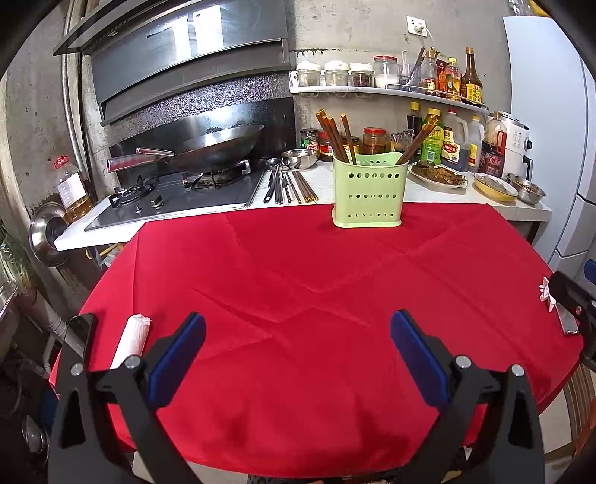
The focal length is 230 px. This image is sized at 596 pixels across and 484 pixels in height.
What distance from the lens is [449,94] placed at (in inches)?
22.38

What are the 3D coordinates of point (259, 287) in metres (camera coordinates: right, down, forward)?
(-0.057, 0.055, 0.337)

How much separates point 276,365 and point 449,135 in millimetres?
995

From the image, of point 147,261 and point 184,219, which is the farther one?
point 184,219

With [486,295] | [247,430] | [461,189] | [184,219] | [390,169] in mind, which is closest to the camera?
[247,430]

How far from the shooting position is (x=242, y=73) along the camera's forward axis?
63.4 centimetres

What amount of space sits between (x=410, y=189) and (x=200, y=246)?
570mm

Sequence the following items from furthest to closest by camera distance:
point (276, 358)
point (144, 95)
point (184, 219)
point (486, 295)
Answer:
point (144, 95) → point (184, 219) → point (486, 295) → point (276, 358)

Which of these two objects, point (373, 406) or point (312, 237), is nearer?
point (373, 406)

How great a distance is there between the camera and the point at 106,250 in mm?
798

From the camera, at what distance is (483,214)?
45.2 centimetres

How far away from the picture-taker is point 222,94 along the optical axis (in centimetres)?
71.3

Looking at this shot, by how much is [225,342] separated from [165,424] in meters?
0.136

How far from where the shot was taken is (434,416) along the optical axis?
0.528 ft

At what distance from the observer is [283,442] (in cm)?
16.5

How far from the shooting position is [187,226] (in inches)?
19.93

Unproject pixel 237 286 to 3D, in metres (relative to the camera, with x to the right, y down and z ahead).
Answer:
(-0.092, 0.055, 0.342)

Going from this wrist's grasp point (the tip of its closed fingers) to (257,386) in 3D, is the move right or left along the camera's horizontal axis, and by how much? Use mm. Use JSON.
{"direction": "left", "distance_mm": 43}

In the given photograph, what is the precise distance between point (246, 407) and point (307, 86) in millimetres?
840

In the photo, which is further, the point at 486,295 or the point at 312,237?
the point at 312,237

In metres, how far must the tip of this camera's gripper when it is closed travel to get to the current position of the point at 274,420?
0.149

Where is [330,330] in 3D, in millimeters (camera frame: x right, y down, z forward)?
(41, 98, 270)

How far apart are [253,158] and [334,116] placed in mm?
371

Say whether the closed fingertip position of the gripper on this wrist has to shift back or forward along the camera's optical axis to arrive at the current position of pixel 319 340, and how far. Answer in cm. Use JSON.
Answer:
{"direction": "forward", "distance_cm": 12.9}

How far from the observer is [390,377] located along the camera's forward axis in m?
0.210

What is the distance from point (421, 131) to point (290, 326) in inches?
13.96

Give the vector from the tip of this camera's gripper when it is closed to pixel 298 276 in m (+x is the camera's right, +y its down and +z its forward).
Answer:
(0.002, 0.005, 0.220)
